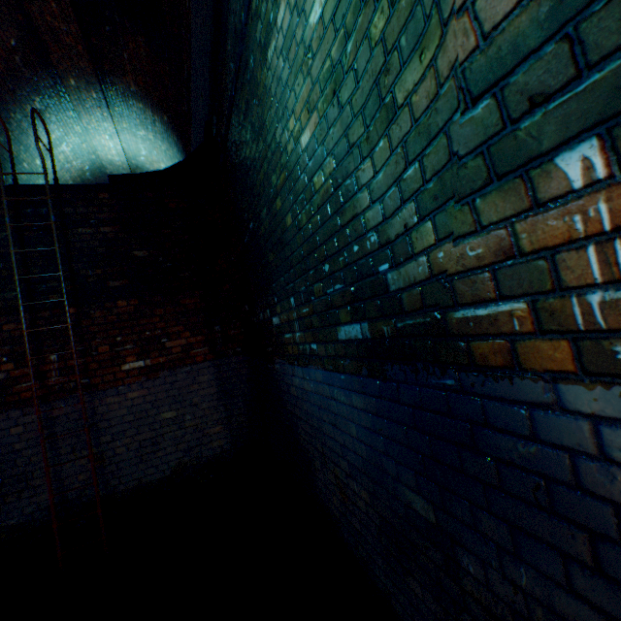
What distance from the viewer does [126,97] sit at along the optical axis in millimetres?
8578

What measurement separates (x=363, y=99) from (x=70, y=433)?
14.5 feet

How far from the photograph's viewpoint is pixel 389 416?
1.43m

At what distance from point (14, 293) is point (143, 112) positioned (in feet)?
25.1

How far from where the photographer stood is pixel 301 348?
2.43m

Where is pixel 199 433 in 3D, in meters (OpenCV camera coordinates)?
(-1.55, 1.71, 4.33)

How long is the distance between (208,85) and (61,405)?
4.60 m

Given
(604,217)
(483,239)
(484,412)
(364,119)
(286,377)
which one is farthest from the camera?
(286,377)

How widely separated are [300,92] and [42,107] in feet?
34.5

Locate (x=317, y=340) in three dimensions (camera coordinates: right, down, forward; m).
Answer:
(0.05, 0.20, 2.08)

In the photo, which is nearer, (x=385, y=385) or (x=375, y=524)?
(x=385, y=385)

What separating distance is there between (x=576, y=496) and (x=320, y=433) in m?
1.76

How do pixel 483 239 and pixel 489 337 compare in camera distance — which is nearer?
pixel 483 239

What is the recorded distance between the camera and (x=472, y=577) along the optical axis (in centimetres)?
111

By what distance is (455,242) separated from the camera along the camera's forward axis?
2.86ft

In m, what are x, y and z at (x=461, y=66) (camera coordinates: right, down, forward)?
(0.35, -0.56, 0.72)

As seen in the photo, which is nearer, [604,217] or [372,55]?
[604,217]

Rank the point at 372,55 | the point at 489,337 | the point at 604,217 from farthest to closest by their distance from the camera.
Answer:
the point at 372,55 → the point at 489,337 → the point at 604,217

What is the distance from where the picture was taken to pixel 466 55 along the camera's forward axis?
70 cm

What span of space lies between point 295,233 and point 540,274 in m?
1.64

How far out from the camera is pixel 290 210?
2152 mm

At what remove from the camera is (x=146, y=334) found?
13.9 feet

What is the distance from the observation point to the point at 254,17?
7.18 feet
